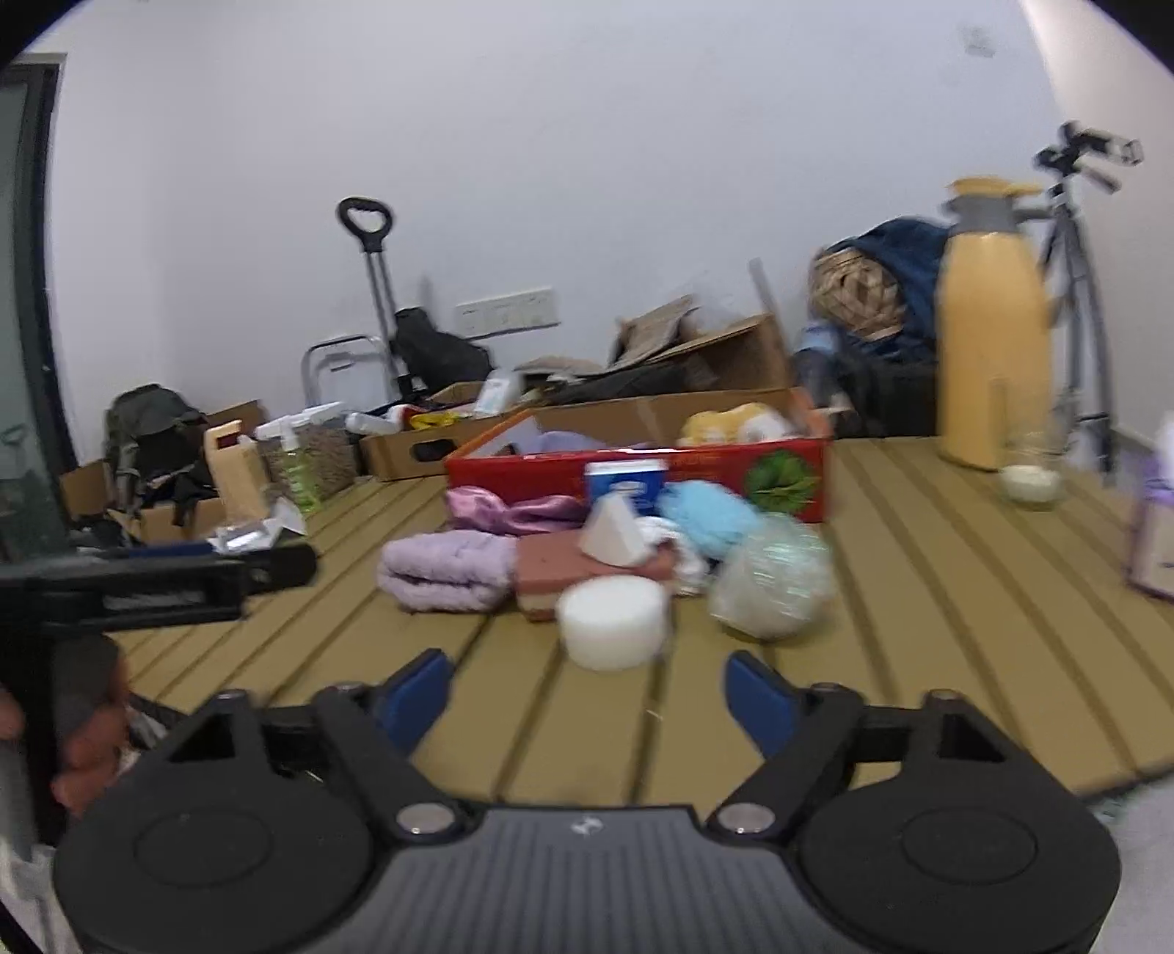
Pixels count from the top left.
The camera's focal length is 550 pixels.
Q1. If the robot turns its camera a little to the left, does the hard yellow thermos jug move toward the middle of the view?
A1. No

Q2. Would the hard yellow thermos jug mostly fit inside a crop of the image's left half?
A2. No

